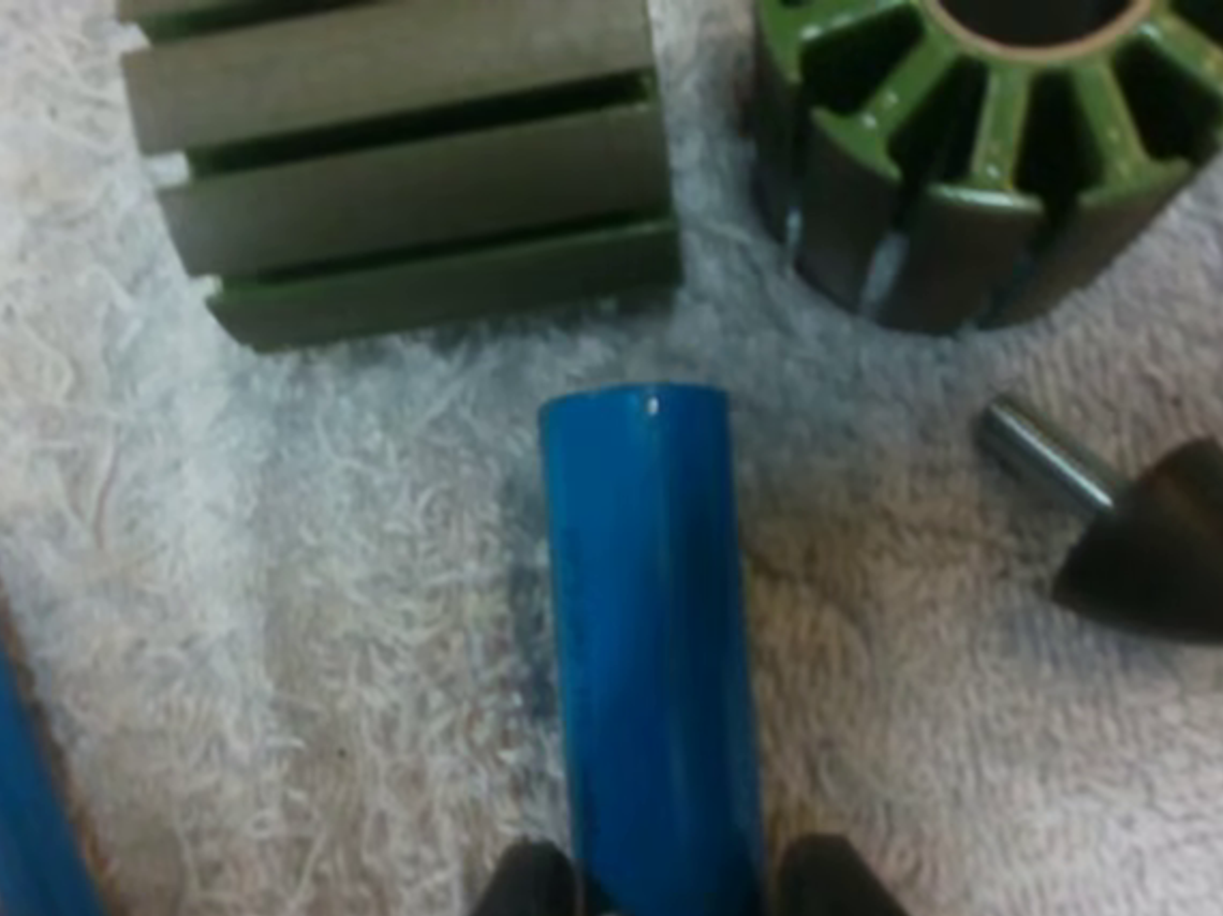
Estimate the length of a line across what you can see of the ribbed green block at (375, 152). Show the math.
Physical size ~ 3.8 cm
Edge pixels: (189, 175), (662, 118)
Size in the image = sqrt((662 - 189)**2 + (175 - 118)**2) = 476 px
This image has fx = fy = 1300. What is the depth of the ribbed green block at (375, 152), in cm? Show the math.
Distance = focal length * physical size / size in the image = 1300 * 3.8 / 476 = 10.4 cm
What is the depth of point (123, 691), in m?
0.135
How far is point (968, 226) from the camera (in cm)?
9.8
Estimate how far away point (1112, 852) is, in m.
0.126
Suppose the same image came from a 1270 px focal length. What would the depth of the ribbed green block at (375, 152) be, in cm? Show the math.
Distance = focal length * physical size / size in the image = 1270 * 3.8 / 476 = 10.1 cm
